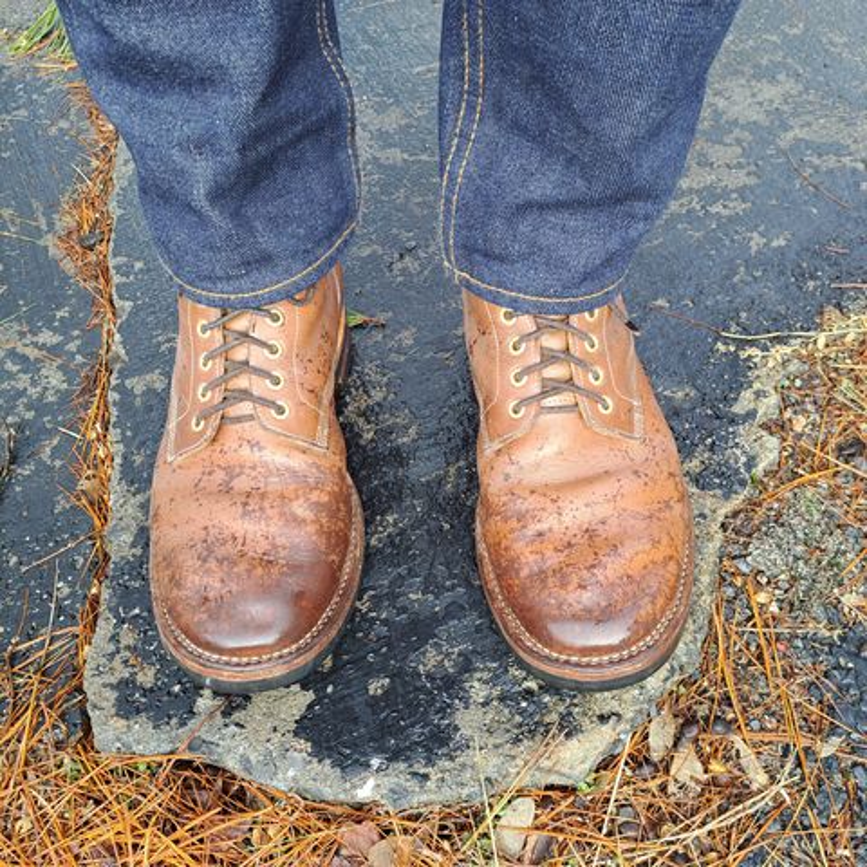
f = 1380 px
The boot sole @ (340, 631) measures 10 cm across.
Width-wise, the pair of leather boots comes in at 29 cm.
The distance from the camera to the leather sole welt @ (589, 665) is 72 cm.
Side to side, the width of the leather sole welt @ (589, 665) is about 9 cm.
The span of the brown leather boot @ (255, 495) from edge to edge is 11 cm.
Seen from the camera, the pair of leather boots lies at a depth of 74 cm.
